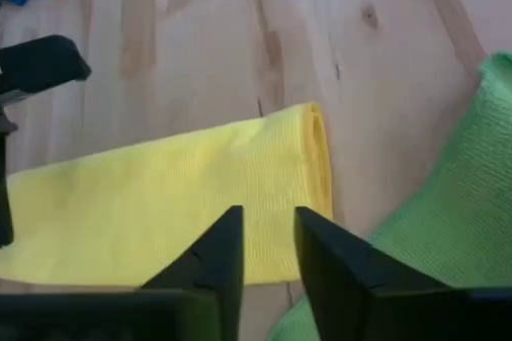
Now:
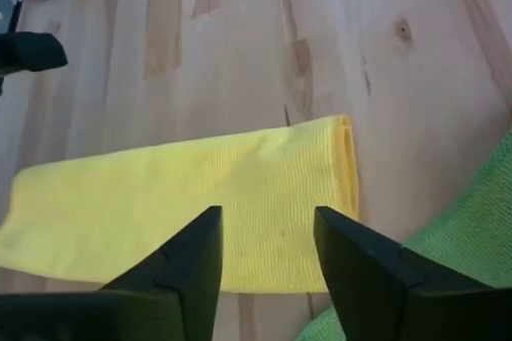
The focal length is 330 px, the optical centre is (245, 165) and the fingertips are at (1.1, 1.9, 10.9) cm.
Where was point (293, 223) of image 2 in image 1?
[266, 214]
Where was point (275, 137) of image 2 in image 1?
[247, 128]
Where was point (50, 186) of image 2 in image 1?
[37, 192]
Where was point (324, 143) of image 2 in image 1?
[294, 132]
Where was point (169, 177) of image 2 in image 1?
[148, 175]
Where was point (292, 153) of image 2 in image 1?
[264, 144]
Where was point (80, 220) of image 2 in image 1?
[64, 223]
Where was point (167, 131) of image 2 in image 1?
[145, 128]
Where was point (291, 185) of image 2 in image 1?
[263, 176]
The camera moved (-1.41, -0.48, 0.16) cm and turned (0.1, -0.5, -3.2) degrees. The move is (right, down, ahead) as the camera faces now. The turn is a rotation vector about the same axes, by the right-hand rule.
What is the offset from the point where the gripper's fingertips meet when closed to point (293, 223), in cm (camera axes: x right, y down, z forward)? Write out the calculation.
In image 1: (266, 214)
Lens distortion: small
With the camera's turn undone = (266, 214) rotated by (-0.1, 0.5, 3.2) degrees = (266, 216)
Parallax in x = 266 − 293 = -27 px
Pixels from centre = 266 − 245 = 21 px
Depth = (focal length × move right − pixels from centre × move ahead) / parallax = (330 × (-1.41) − 21 × 0.16) / (-27) = (-465.3 − 3.36) / (-27) = -468.66 / (-27) = 17.4 cm
Right of the camera = (x − centre x) × depth / focal length = (293 − 245) × 17.4 / 330 = 2.5 cm
Down from the camera = (y − centre y) × depth / focal length = (223 − 165) × 17.4 / 330 = 3.1 cm
From the fingertips = (right, down, depth) − fingertips = (2.5, 3.1, 17.4) − (1.1, 1.9, 10.9) = (1.4, 1.2, 6.5) cm
Between the fingers? no
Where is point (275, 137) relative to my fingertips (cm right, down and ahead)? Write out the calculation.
In image 1: (247, 128)
Lens distortion: small
With the camera's turn undone = (247, 128) rotated by (-0.1, 0.5, 3.2) degrees = (252, 129)
Parallax in x = 252 − 275 = -23 px
Pixels from centre = 252 − 245 = 7 px
Depth = (focal length × move right − pixels from centre × move ahead) / parallax = (330 × (-1.41) − 7 × 0.16) / (-23) = (-465.3 − 1.12) / (-23) = -466.42 / (-23) = 20.3 cm
Right of the camera = (x − centre x) × depth / focal length = (275 − 245) × 20.3 / 330 = 1.8 cm
Down from the camera = (y − centre y) × depth / focal length = (137 − 165) × 20.3 / 330 = -1.7 cm
From the fingertips = (right, down, depth) − fingertips = (1.8, -1.7, 20.3) − (1.1, 1.9, 10.9) = (0.7, -3.6, 9.4) cm
Between the fingers? no
